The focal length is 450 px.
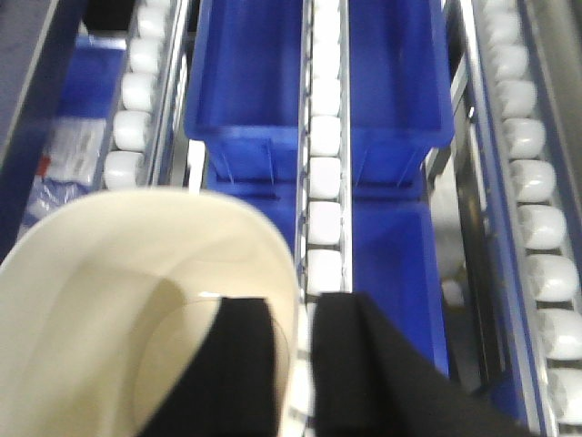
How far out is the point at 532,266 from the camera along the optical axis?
30.7 centimetres

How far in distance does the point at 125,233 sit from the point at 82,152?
0.786 m

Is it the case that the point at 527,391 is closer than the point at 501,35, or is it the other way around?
the point at 527,391

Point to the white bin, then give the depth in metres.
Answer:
[119,301], 0.248 metres

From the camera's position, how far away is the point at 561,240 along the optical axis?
311mm

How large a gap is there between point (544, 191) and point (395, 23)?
22.43 inches

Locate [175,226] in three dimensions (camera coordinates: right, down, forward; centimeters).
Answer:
(-6.4, 1.3, 25.2)

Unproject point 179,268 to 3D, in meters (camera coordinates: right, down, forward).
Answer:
(-0.067, 0.039, 0.271)

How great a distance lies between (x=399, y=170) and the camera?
0.682 metres

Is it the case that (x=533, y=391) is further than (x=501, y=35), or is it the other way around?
(x=501, y=35)

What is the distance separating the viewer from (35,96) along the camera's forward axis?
0.334m

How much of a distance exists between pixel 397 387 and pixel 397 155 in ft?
1.899

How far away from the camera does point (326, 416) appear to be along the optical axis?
0.263ft

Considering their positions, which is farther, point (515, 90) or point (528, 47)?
point (528, 47)

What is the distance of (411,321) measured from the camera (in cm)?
70.0

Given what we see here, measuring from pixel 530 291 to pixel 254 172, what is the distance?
0.493 metres

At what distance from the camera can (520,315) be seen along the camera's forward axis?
0.994 feet

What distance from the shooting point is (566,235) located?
1.038ft
